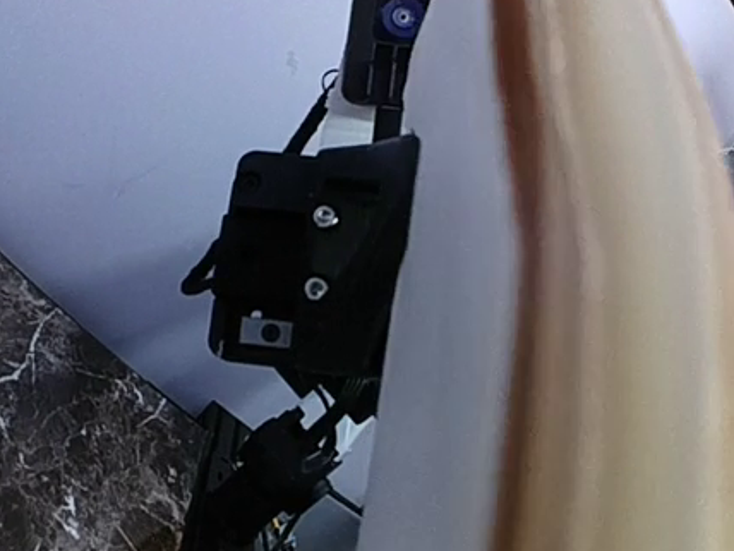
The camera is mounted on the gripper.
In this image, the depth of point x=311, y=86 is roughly 66.9 centimetres.
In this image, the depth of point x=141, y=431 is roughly 57.3 centimetres.
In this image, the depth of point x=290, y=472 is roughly 50.6 centimetres.
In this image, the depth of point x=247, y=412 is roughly 78.1 centimetres.
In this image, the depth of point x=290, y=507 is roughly 51.2 centimetres.
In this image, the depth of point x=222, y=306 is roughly 18.6 centimetres.
